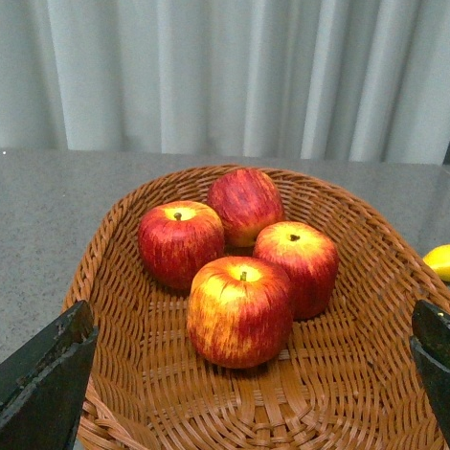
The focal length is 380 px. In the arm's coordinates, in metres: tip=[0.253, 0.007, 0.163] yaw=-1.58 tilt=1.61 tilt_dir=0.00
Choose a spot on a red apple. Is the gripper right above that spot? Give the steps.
Red apple: at (180, 234)
Going straight down, the gripper lands: below the image
Error right in the image ~ -0.031 m
Error up in the image ~ 0.176 m
Image right, in the arm's axes = (cos(yaw), sin(yaw)) = (cos(-1.58), sin(-1.58)) = (-0.009, -1.000)
Image up, in the arm's axes = (-sin(yaw), cos(yaw)) = (1.000, -0.009)
Move = error right * image right + error up * image up = -0.031 * (-0.009, -1.000) + 0.176 * (1.000, -0.009) = (0.176, 0.029) m
New position = tip + move = (0.253, 0.007) + (0.176, 0.029) = (0.429, 0.036) m
Distance to move = sqrt(0.176**2 + 0.029**2) = 0.178 m
Lined up (within 0.02 m)? 0.178 >= 0.02, so no
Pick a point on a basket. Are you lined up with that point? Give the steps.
Basket: at (342, 388)
Going straight down, the gripper lands: below the image
Error right in the image ~ 0.078 m
Error up in the image ~ 0.088 m
Image right, in the arm's axes = (cos(yaw), sin(yaw)) = (cos(-1.58), sin(-1.58)) = (-0.009, -1.000)
Image up, in the arm's axes = (-sin(yaw), cos(yaw)) = (1.000, -0.009)
Move = error right * image right + error up * image up = 0.078 * (-0.009, -1.000) + 0.088 * (1.000, -0.009) = (0.087, -0.079) m
New position = tip + move = (0.253, 0.007) + (0.087, -0.079) = (0.340, -0.072) m
Distance to move = sqrt(0.087**2 + (-0.079)**2) = 0.118 m
Lined up (within 0.02 m)? 0.118 >= 0.02, so no
